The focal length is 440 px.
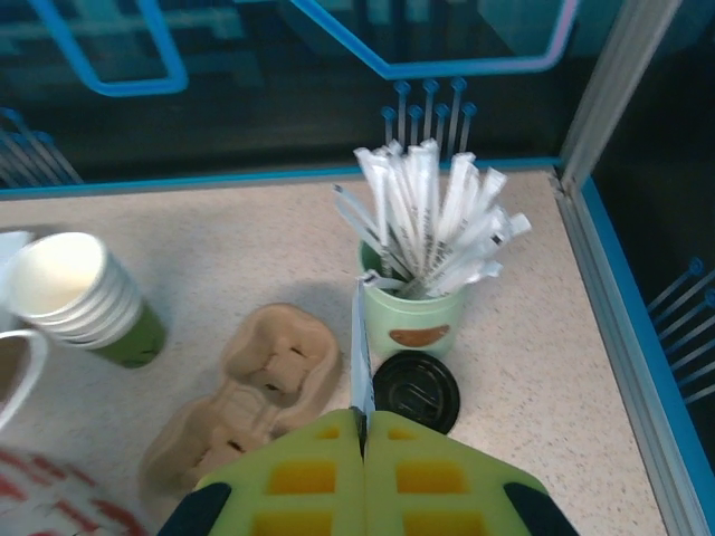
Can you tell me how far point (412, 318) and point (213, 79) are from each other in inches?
16.20

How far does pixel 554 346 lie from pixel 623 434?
0.357ft

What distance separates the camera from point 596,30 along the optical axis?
508 millimetres

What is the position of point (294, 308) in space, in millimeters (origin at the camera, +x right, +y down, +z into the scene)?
(-66, 37, 444)

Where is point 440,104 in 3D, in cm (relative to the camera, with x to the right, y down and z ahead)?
(11.1, -22.9, 59.3)

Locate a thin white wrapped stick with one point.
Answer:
(358,336)

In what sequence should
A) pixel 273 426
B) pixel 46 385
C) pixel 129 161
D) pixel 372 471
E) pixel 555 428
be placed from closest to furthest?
pixel 372 471 < pixel 273 426 < pixel 555 428 < pixel 46 385 < pixel 129 161

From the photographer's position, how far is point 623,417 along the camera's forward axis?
451 mm

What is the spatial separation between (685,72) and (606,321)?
0.903 ft

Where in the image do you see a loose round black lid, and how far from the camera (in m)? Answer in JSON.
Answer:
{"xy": [416, 391], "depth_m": 0.437}

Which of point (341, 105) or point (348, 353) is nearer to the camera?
point (348, 353)

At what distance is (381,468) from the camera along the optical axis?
6.6cm

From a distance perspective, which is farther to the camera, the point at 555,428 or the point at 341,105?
the point at 341,105

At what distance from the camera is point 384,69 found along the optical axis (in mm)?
551

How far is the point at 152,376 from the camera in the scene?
0.508m

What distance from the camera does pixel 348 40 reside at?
51.9 cm

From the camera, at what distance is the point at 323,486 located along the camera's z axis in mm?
71

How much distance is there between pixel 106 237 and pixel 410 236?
47.2cm

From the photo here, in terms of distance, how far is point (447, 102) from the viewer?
590 mm
